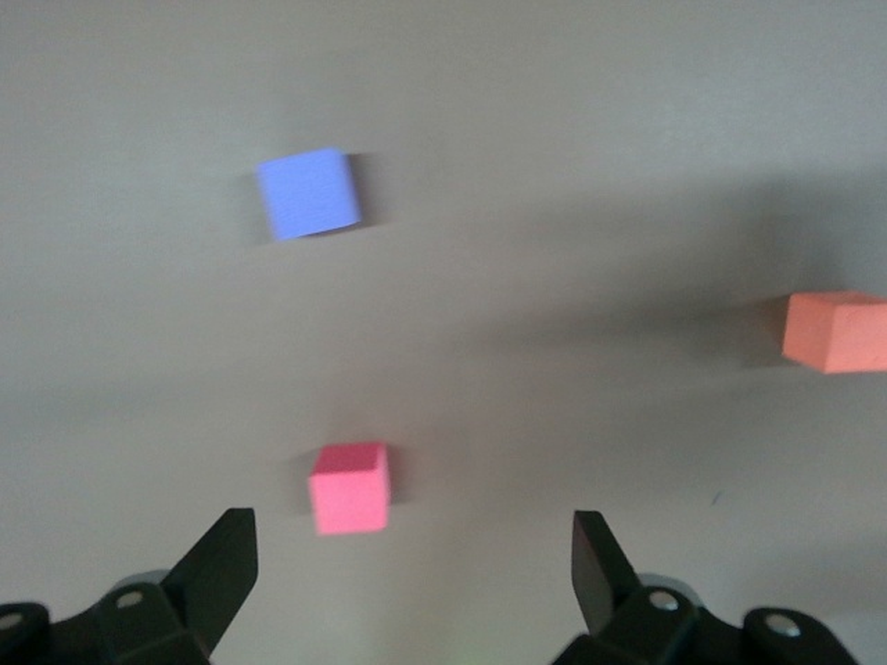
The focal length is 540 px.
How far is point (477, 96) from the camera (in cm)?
45.9
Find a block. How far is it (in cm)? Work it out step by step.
Location: (349, 485)
Endpoints: (346, 443), (352, 532)
Apparent size = √((352 - 346)² + (532 - 443)²) = 89 px
True size ≈ 8.3 cm
Depth = focal length × true size / apparent size = 540 × 8.3 / 89 = 50.4 cm
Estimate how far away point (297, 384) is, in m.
0.52
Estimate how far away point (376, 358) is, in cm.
51.5
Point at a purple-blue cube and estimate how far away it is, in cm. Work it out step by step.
Location: (309, 194)
Endpoints: (265, 203), (353, 182)
Apparent size = √((353 - 265)² + (203 - 182)²) = 90 px
True size ≈ 7.1 cm
Depth = focal length × true size / apparent size = 540 × 7.1 / 90 = 42.6 cm
